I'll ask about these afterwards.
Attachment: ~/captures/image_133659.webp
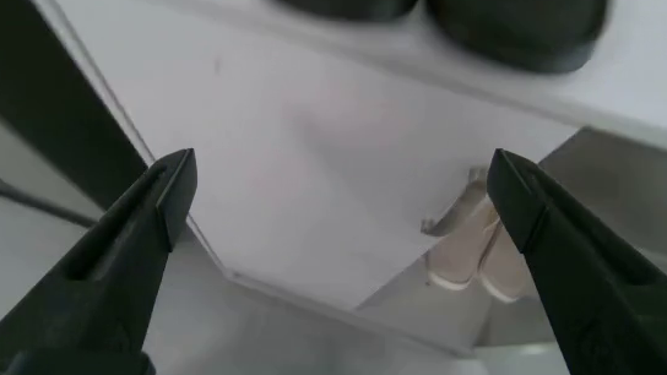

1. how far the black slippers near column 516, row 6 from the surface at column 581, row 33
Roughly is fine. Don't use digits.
three centimetres
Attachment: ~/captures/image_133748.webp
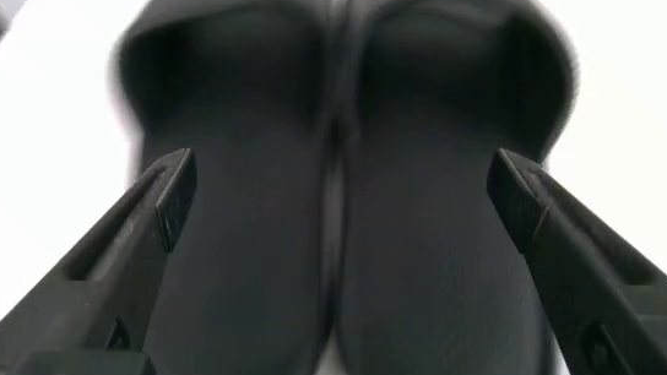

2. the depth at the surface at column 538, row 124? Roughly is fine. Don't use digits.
twenty-one centimetres
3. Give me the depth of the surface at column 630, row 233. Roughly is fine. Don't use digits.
nineteen centimetres
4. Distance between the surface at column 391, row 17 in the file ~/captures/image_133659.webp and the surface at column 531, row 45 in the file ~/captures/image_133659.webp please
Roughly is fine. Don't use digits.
six centimetres
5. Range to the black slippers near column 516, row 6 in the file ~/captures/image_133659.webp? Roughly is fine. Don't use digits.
eighteen centimetres
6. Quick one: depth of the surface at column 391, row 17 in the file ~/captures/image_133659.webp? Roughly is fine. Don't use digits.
nineteen centimetres
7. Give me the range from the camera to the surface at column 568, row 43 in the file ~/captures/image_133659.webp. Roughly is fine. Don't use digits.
eighteen centimetres
